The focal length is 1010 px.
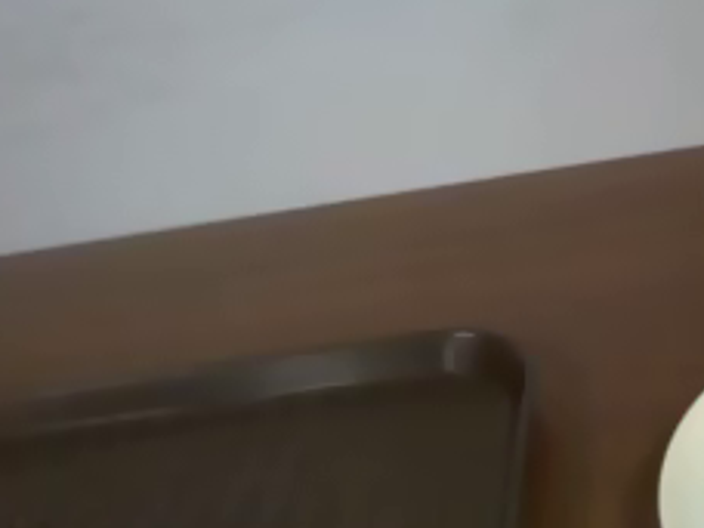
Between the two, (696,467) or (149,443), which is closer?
(696,467)

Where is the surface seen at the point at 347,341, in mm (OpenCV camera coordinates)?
(0, 38, 510)

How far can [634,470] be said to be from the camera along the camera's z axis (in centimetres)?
35.8

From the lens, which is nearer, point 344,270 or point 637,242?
point 637,242

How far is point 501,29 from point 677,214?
0.159m

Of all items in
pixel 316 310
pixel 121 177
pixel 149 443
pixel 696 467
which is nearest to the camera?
pixel 696 467

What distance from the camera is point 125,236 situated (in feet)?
2.390

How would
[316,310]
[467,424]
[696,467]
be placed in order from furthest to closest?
1. [316,310]
2. [467,424]
3. [696,467]

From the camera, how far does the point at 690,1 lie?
0.552 metres

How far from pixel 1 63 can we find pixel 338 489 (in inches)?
16.28

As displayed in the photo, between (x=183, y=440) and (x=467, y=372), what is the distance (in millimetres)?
130

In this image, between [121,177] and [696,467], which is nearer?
[696,467]

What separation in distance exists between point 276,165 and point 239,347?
6.95 inches

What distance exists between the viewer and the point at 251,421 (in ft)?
1.544

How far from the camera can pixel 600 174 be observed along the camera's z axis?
598 mm

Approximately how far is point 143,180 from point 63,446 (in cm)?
24.8

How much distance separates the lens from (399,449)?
41.5cm

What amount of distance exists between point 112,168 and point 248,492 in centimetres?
34.4

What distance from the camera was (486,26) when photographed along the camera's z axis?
594mm

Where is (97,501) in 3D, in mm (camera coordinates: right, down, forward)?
(-102, 99, 453)

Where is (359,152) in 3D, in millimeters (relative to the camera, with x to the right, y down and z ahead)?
(8, -71, 657)

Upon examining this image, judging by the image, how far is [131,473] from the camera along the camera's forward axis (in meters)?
0.464

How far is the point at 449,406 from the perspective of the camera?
1.412 ft
